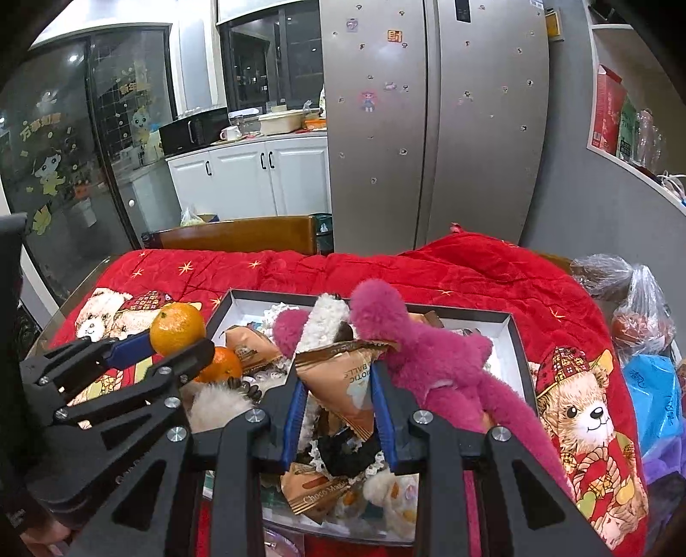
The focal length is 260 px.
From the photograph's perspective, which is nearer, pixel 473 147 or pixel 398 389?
pixel 398 389

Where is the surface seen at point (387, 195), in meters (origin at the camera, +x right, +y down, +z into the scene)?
(0.211, -0.430, 1.056)

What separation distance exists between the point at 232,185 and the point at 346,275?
1602mm

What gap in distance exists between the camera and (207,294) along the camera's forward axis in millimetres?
341

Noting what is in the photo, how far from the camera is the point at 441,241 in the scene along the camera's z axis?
0.365 m

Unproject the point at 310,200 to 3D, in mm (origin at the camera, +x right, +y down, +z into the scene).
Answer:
(-173, -606, 1586)

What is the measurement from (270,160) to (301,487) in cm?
165.3

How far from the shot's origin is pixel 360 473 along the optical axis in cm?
13.6

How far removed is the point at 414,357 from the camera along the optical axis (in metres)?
0.146

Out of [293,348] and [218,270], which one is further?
[218,270]

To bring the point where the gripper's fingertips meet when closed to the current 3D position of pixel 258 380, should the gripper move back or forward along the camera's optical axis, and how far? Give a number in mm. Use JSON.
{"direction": "forward", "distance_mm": 68}

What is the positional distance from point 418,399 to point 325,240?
1.348 m

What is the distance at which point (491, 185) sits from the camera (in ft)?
2.906

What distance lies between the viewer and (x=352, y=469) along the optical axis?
0.137 m

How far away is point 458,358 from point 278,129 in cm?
168.6

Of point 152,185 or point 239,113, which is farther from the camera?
point 152,185

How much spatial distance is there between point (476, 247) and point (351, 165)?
32.37 inches

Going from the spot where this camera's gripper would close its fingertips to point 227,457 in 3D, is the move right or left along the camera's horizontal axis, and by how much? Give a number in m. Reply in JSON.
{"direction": "left", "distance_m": 0.030}

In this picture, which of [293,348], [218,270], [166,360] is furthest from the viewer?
[218,270]

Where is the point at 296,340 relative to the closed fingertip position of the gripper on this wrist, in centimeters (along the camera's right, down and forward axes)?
(-3.5, 0.0, 8.7)

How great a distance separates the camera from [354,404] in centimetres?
10.9

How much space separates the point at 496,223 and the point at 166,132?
216.3 cm

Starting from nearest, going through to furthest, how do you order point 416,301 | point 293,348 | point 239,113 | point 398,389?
1. point 398,389
2. point 293,348
3. point 416,301
4. point 239,113

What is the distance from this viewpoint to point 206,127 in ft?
4.452

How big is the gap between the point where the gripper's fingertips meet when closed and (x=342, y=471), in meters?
0.073

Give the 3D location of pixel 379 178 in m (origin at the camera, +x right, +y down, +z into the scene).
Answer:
(0.173, -0.487, 1.010)

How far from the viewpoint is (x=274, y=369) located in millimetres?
221
